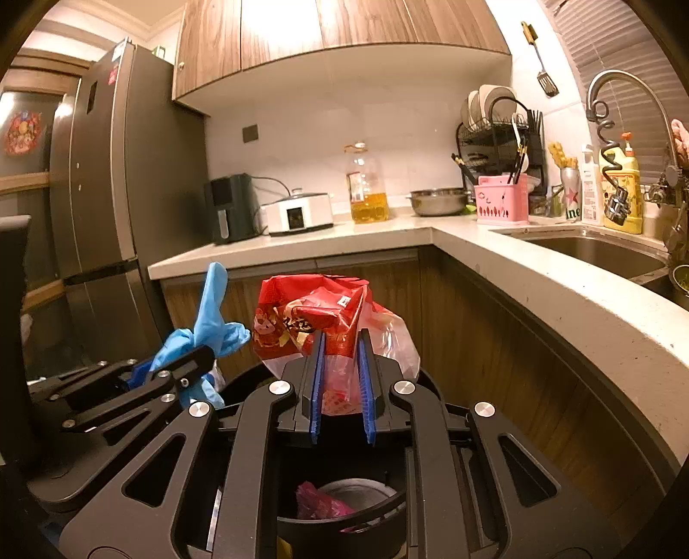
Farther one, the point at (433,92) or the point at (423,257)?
point at (433,92)

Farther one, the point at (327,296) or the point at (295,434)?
point at (327,296)

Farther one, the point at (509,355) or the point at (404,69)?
point at (404,69)

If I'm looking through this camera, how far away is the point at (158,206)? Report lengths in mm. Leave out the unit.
847

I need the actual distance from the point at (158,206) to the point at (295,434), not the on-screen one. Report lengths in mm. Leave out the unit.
1113

